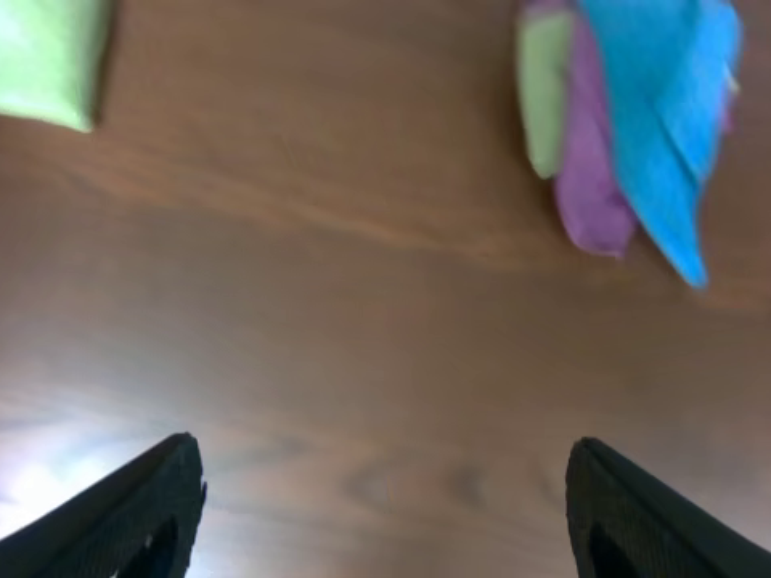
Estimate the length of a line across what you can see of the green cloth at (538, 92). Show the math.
True span ≈ 4.0 cm
Endpoints: (520, 91), (566, 94)
Span in the image = sqrt((566 - 520)^2 + (94 - 91)^2) = 46 px
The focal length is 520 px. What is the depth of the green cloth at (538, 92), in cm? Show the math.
Depth = focal length * true span / span in the image = 520 * 4.0 / 46 = 45.2 cm
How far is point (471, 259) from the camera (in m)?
0.480
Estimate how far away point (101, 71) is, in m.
0.439
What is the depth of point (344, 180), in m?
0.466
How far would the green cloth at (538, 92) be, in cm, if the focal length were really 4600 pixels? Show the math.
Depth = focal length * true span / span in the image = 4600 * 4.0 / 46 = 400.0 cm
